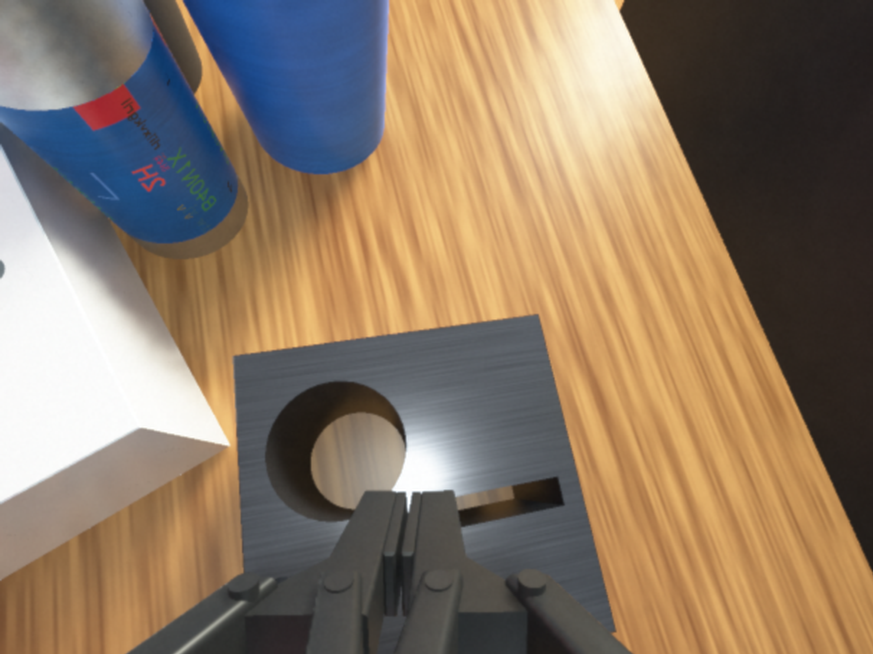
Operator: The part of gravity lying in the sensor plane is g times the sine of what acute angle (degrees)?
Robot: 20 deg
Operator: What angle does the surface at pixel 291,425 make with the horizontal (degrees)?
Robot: 90 deg
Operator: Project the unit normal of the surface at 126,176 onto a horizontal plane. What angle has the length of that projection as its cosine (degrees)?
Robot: 0 deg
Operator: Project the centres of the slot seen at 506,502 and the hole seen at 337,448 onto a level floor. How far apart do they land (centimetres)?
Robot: 5.3 cm
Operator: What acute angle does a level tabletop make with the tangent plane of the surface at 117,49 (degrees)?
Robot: 90 deg
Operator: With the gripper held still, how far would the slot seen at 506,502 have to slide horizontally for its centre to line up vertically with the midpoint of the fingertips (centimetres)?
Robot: 2.9 cm
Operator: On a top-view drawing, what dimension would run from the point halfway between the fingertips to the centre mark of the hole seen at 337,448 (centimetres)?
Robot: 2.8 cm
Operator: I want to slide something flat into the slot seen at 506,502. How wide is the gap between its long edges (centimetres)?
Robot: 0.9 cm
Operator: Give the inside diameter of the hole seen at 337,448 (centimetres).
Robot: 4.1 cm
